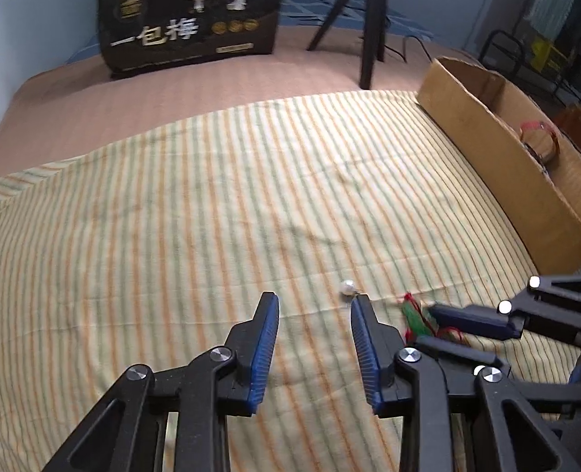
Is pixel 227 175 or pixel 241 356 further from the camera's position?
pixel 227 175

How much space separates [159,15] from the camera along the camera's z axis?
229 millimetres

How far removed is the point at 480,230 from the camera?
186 mm

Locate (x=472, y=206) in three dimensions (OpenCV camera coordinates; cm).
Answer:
(15.1, -2.4, 19.8)

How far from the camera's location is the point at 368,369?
3.02 inches

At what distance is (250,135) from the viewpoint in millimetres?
218

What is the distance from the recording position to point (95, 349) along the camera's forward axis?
12.1 centimetres

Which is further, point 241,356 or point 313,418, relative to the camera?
point 313,418

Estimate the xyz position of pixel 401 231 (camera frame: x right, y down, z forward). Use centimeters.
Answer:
(7.5, -0.3, 17.9)

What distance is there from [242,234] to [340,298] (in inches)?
2.72

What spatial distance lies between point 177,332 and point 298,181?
5.01 inches

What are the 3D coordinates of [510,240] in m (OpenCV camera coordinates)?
(0.186, 0.005, 0.185)

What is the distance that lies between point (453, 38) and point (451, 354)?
2250 millimetres

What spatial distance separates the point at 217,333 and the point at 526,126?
38.4cm

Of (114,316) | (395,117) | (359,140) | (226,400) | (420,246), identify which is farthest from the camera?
(395,117)

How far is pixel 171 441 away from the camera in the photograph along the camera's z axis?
114 mm

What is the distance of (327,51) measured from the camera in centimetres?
35.1

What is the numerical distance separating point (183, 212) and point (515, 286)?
24.8cm

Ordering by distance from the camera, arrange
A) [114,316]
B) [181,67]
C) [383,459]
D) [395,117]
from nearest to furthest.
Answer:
[383,459], [114,316], [395,117], [181,67]

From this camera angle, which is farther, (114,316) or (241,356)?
(114,316)

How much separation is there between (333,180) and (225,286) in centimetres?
10.7

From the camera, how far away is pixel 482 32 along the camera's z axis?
4.300 feet

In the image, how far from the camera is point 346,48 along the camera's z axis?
0.36 metres
